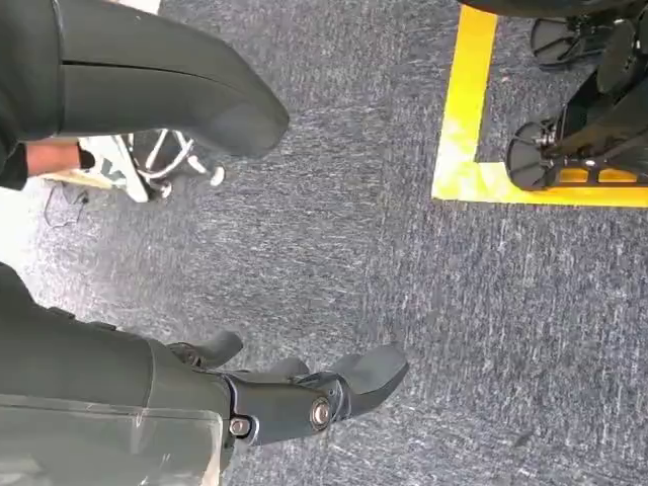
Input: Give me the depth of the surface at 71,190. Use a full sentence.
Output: The camera depth at the surface at 71,190 is 1446 mm.
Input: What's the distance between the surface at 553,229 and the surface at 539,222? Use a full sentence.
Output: A string stretched from the surface at 553,229 to the surface at 539,222 would measure 19 mm.
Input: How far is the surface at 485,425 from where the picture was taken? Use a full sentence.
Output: The surface at 485,425 is at a depth of 600 mm.
